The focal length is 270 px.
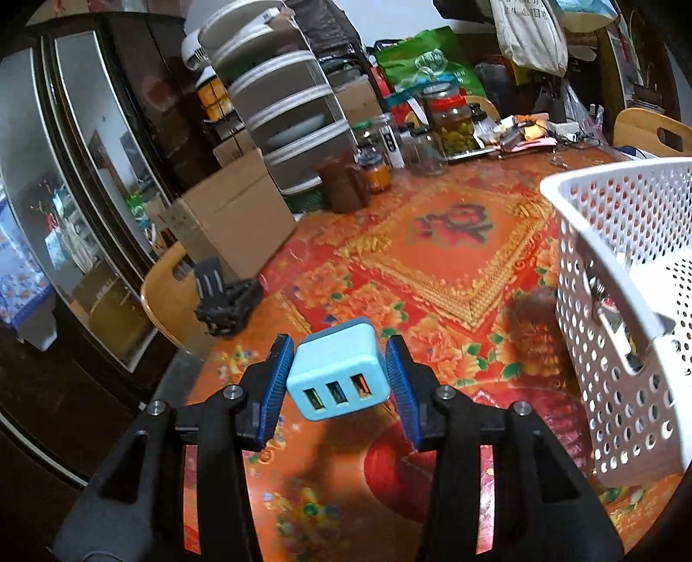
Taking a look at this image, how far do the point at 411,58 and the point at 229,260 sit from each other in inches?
41.78

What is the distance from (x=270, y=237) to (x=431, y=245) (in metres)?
0.324

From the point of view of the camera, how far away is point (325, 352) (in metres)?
0.110

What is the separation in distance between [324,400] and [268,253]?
1.487 feet

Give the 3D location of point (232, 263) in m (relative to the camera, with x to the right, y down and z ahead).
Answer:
(-0.189, -0.014, 0.444)

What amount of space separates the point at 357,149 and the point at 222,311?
0.477m

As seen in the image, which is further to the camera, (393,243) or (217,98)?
(217,98)

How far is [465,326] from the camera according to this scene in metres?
0.232

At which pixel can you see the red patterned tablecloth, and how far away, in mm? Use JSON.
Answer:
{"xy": [454, 260], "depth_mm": 308}

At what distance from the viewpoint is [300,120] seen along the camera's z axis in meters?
0.567

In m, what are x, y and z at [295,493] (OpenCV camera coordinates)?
(-0.037, 0.186, 0.163)

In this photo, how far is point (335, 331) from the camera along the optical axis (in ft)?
0.421

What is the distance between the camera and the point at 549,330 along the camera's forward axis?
0.179 metres

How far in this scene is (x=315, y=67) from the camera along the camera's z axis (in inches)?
19.82

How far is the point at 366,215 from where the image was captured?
0.505 m

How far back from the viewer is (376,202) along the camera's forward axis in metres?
0.540

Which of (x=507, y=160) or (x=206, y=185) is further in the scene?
(x=507, y=160)

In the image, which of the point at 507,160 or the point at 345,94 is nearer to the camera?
the point at 507,160

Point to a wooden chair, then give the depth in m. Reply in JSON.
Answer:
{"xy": [169, 294], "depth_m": 0.527}

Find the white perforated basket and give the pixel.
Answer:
[623, 277]

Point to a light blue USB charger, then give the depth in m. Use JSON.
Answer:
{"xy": [338, 368], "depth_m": 0.095}
